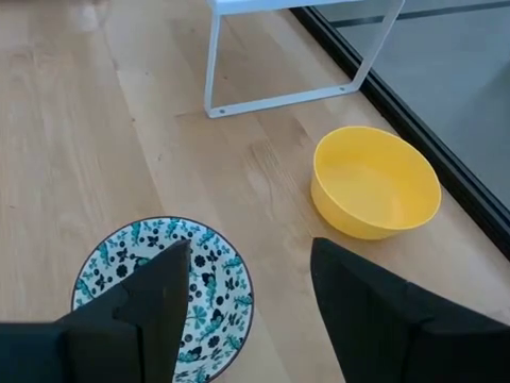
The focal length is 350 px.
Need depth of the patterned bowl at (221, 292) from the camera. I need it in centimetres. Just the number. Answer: 26.5
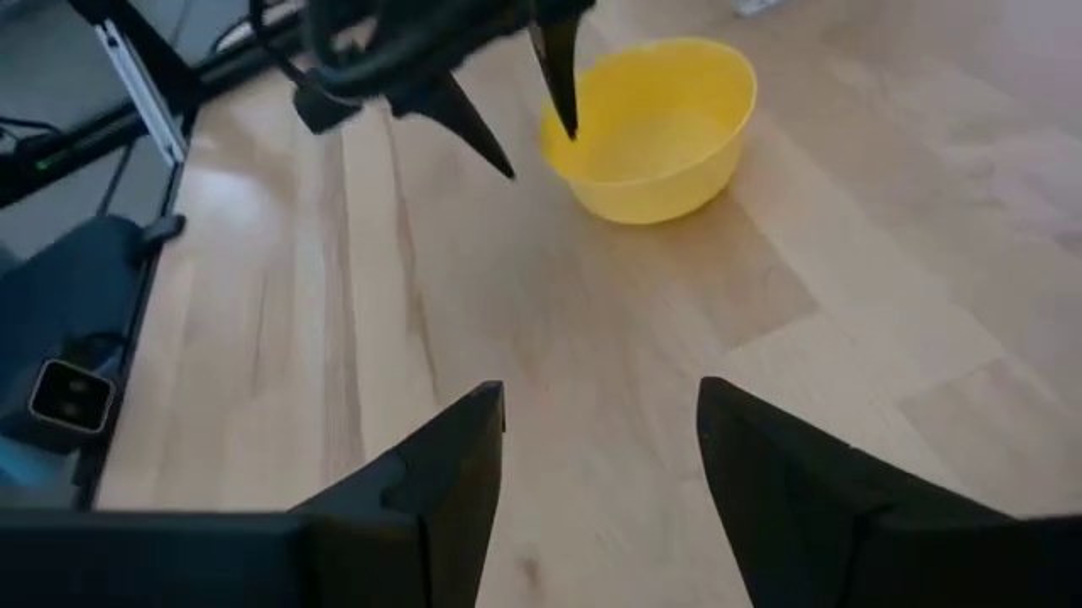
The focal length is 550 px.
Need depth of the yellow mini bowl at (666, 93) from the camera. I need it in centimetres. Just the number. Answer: 33.8
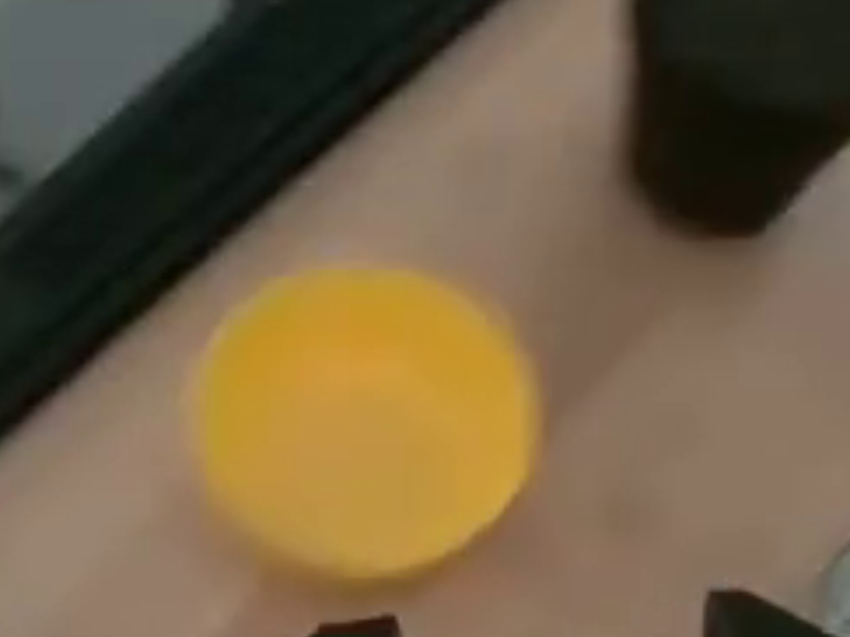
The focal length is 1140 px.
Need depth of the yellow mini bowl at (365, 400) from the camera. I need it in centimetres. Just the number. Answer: 44.1
